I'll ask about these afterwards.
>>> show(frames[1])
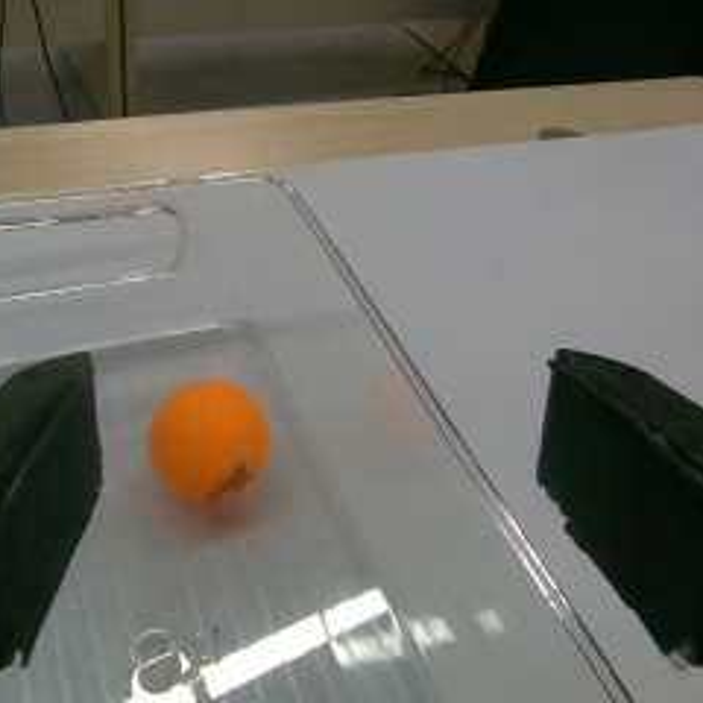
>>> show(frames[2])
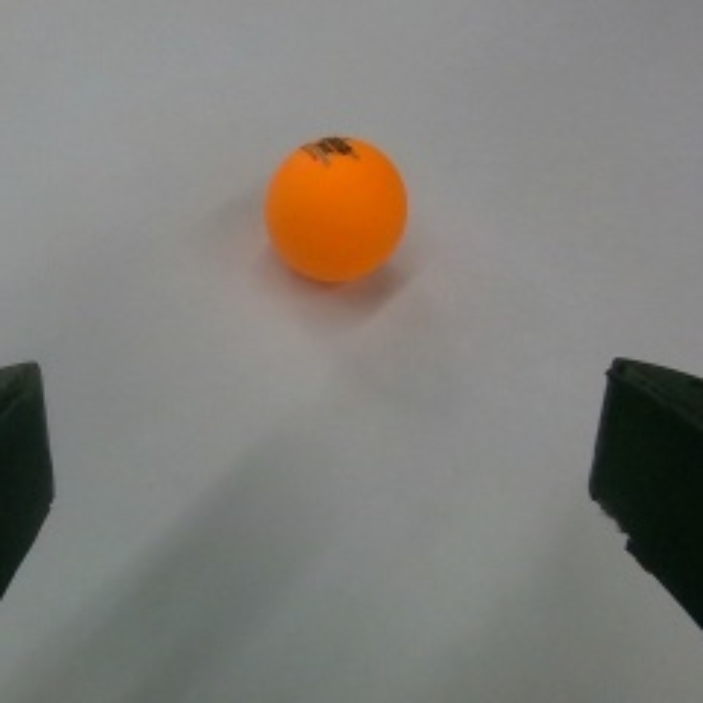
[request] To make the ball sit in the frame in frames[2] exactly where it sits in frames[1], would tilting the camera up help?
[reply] yes
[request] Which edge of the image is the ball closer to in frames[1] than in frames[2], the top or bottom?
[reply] bottom
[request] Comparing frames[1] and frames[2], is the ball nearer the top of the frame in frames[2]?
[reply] yes
